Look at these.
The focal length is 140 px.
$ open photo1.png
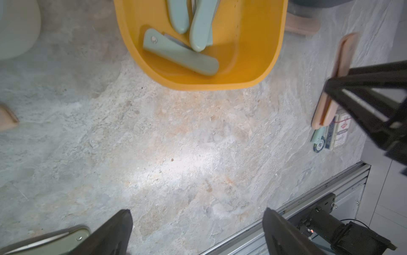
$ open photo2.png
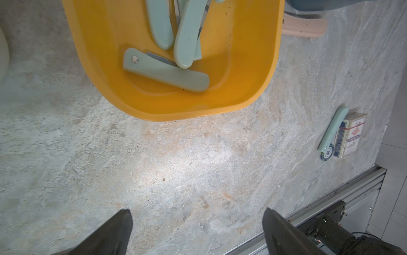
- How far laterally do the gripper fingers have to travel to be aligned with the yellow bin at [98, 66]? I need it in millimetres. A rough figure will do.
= left by 69
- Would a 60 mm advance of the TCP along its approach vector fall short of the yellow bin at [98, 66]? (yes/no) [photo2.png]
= No.
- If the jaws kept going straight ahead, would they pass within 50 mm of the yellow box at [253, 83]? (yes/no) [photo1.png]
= No.
